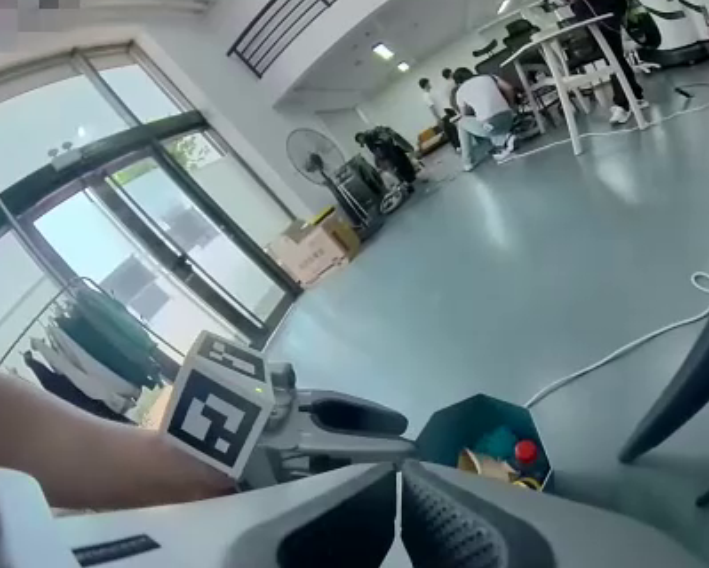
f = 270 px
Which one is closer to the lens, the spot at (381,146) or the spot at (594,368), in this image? spot at (594,368)
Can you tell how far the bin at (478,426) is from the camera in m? 0.39
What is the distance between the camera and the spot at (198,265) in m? 2.34
